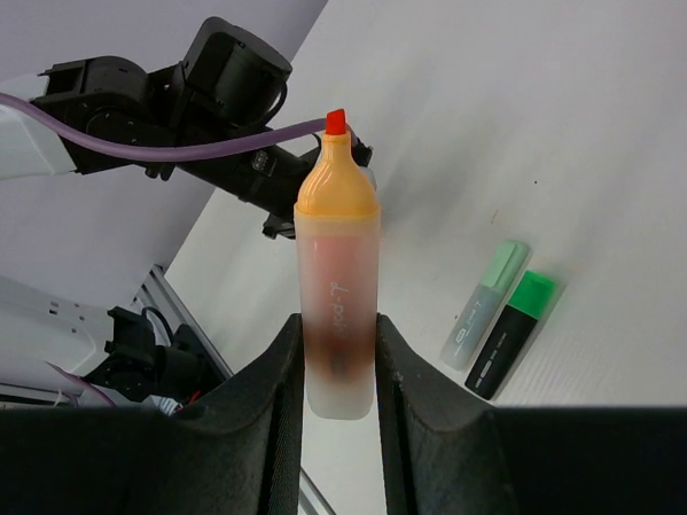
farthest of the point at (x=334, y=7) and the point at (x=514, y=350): point at (x=334, y=7)
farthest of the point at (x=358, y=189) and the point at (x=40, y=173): point at (x=40, y=173)
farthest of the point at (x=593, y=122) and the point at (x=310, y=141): point at (x=310, y=141)
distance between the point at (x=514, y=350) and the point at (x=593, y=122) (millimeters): 206
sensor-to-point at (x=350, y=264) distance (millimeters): 123
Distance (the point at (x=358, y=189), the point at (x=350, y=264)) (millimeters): 20
